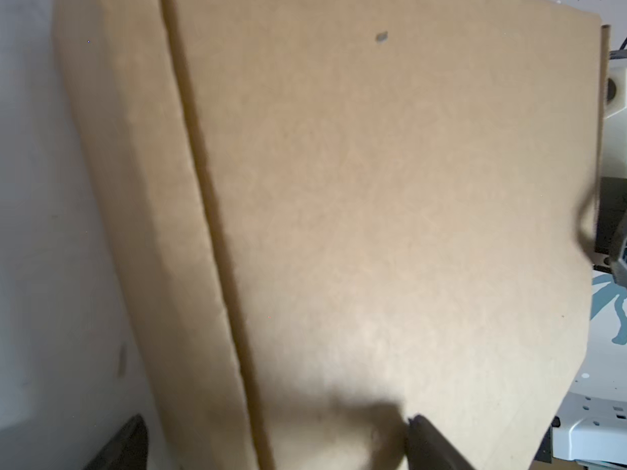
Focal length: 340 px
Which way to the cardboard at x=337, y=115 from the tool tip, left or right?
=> Right
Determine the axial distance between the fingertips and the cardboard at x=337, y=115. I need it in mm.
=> 14 millimetres
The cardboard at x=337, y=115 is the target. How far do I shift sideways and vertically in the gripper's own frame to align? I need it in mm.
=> Right by 14 millimetres, up by 77 millimetres
